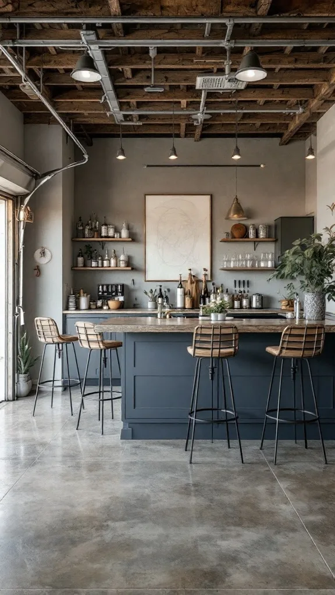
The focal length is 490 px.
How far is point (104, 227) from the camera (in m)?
7.773
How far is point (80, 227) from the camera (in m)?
7.812
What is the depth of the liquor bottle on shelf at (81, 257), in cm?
772.7
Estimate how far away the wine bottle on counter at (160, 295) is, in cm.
784.8
